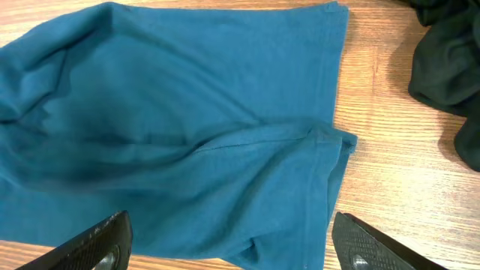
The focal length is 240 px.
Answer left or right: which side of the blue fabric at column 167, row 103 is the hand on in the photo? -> Right.
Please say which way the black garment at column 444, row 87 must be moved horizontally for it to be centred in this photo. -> Left.
